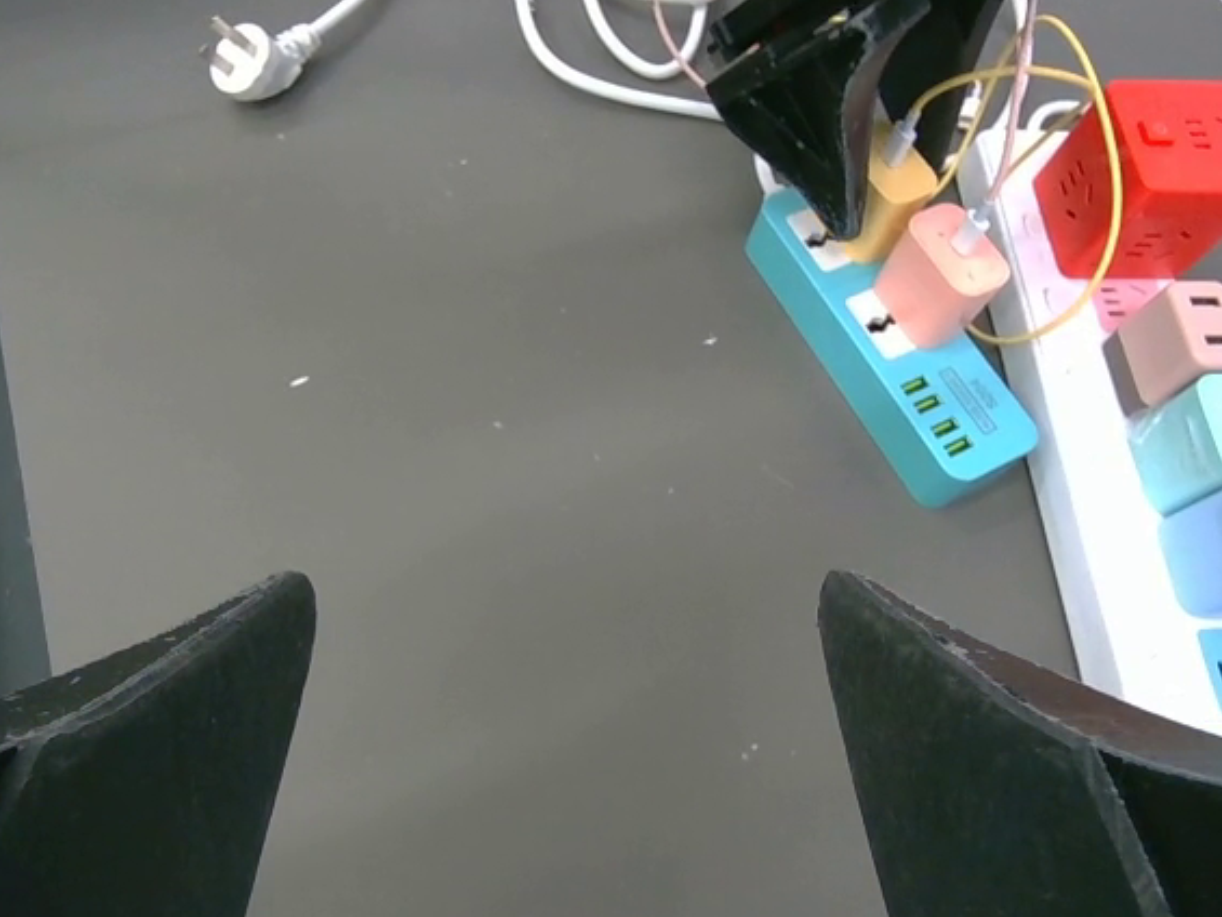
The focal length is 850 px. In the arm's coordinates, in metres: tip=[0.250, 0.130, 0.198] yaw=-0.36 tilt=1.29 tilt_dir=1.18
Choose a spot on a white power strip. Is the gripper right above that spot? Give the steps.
White power strip: pixel (1132, 630)
Spot straight below the gripper: (526, 739)
Error right in the image ≈ 0.231 m
Error up in the image ≈ 0.038 m
Image right, in the arm's axes = (cos(yaw), sin(yaw)) = (cos(-0.36), sin(-0.36)) = (0.936, -0.352)
Image up, in the arm's axes = (-sin(yaw), cos(yaw)) = (0.352, 0.936)
Move = error right × image right + error up × image up = 0.231 × (0.936, -0.352) + 0.038 × (0.352, 0.936) = (0.230, -0.046) m
Target = tip + move = (0.250, 0.130) + (0.230, -0.046) = (0.480, 0.084) m
Distance to move = √(0.230² + (-0.046)²) = 0.235 m
Lined up (within 0.02 m)? 0.235 ≥ 0.02, so no
